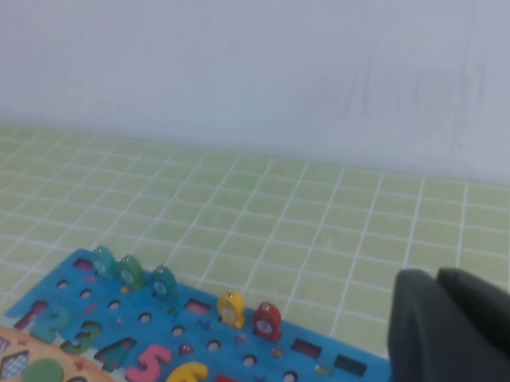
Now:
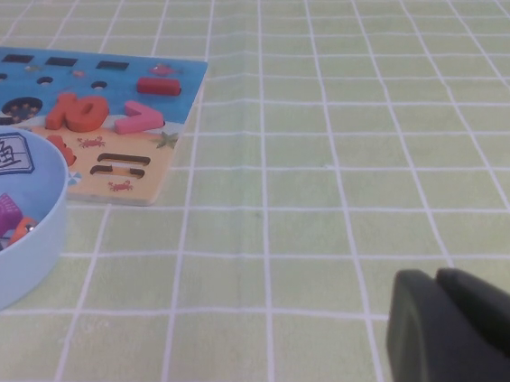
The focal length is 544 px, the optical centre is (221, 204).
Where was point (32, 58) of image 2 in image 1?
[320, 351]
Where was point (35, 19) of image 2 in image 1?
[317, 276]
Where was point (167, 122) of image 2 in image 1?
out of view
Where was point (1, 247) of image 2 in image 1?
out of view
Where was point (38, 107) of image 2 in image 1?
out of view
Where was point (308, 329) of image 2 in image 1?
out of view
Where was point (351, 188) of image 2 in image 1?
out of view
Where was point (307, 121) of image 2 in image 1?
out of view
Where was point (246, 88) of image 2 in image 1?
out of view
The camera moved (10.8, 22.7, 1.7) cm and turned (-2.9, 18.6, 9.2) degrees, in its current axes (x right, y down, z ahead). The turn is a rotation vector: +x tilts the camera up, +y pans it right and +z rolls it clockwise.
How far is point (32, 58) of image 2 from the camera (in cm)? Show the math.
In image 1: (320, 351)
Lens distortion: small
Without the rotation = (320, 351) rotated by (2.9, -18.6, -9.2) degrees = (162, 317)
Disparity in y = 317 - 58 = 259 px
Pixels from centre = 317 - 204 = 113 px
Depth = (focal length * move down - pixels from centre * move ahead) / disparity = (544 * 22.7 - 113 * 1.7) / 259 = (12348.8 - 192.1) / 259 = 12156.7 / 259 = 46.9 cm
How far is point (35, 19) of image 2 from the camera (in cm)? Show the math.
In image 1: (317, 276)
Lens distortion: small
Without the rotation = (317, 276) rotated by (2.9, -18.6, -9.2) degrees = (147, 246)
Disparity in y = 246 - 19 = 227 px
Pixels from centre = 246 - 204 = 42 px
Depth = (focal length * move down - pixels from centre * move ahead) / disparity = (544 * 22.7 - 42 * 1.7) / 227 = (12348.8 - 71.4) / 227 = 12277.4 / 227 = 54.1 cm
